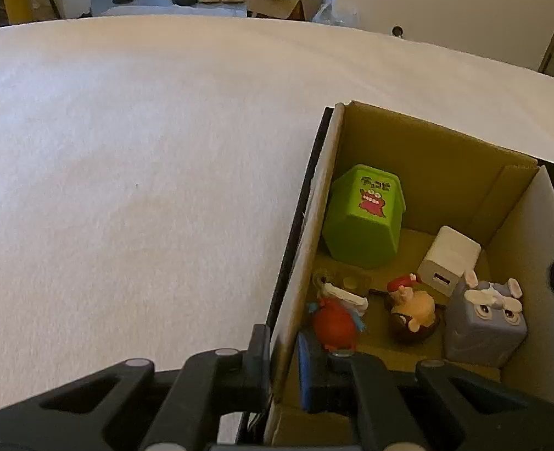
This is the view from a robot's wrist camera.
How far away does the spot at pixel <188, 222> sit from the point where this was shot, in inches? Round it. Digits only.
12

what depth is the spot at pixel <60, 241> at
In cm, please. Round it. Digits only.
29

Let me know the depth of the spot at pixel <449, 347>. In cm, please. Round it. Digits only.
23

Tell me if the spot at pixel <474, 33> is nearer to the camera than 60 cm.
No

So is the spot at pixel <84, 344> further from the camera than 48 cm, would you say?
No

